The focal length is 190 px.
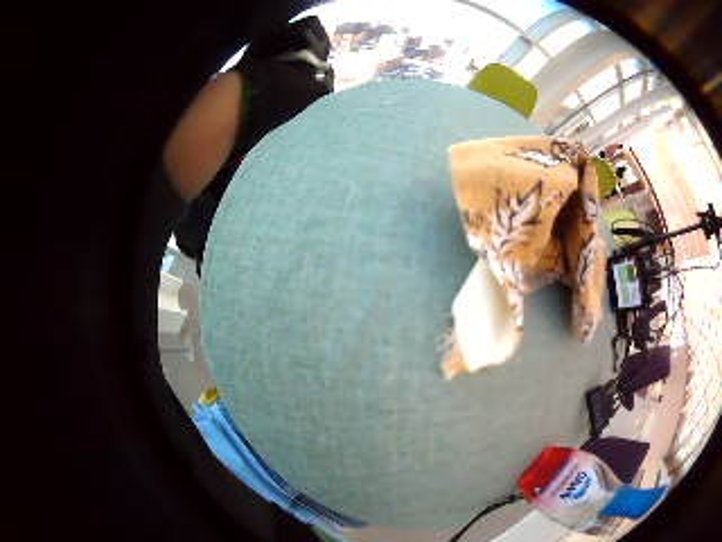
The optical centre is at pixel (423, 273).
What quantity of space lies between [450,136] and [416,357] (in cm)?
26.4

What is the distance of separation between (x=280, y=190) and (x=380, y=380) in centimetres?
18.3

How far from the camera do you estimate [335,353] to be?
0.368 feet

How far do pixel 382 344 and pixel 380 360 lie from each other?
0.47 inches

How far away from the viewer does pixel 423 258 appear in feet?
0.489

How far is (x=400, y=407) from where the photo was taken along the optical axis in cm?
11.5

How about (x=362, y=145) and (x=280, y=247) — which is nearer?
(x=280, y=247)

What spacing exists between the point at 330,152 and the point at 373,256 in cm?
12.8

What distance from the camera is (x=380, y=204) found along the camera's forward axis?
15.0cm

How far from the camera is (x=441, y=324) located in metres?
0.140

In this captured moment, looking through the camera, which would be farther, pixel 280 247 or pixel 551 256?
pixel 551 256

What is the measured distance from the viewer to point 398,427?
0.109 m

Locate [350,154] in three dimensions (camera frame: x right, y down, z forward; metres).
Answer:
(-0.075, -0.122, 0.156)

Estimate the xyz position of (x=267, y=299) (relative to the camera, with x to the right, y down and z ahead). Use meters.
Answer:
(-0.116, 0.019, 0.105)

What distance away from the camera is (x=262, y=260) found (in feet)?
0.359

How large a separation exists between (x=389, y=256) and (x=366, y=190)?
0.066 metres

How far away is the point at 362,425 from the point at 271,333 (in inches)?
3.76

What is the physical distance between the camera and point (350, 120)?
0.170m

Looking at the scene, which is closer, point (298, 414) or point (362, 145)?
point (298, 414)

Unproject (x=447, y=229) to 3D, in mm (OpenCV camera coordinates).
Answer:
(22, -40, 163)

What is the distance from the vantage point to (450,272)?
15.3 centimetres
